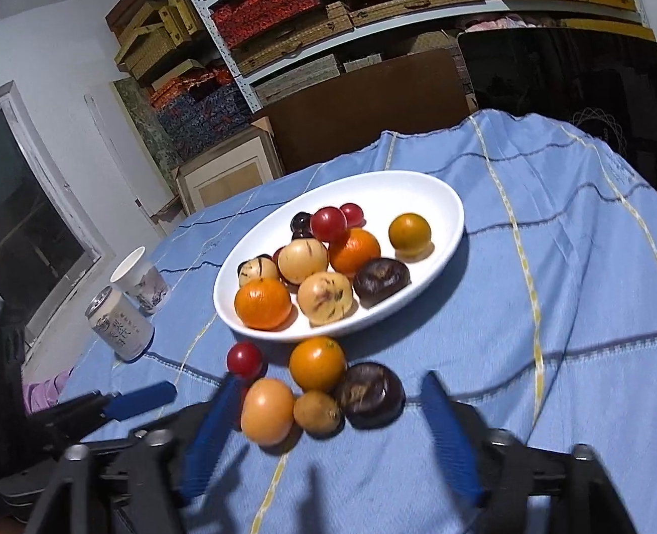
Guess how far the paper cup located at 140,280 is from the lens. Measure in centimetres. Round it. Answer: 38 centimetres.
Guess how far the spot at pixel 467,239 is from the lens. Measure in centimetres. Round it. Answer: 26 centimetres.
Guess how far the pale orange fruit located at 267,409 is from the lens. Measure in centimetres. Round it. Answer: 17 centimetres.
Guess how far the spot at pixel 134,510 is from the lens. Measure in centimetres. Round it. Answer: 4 centimetres.
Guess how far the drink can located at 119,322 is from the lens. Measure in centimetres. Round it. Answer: 32 centimetres.
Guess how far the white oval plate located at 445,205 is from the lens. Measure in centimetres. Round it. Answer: 28 centimetres.
